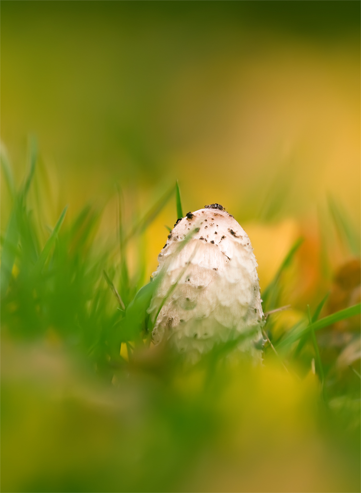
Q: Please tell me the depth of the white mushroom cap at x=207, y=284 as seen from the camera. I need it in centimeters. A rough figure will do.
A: approximately 28 centimeters
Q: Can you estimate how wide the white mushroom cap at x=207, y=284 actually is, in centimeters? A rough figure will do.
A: approximately 4 centimeters
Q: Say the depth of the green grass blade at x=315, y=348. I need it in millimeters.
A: approximately 281 millimeters
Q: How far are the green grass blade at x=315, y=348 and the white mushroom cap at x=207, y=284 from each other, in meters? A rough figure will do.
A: approximately 0.05 meters
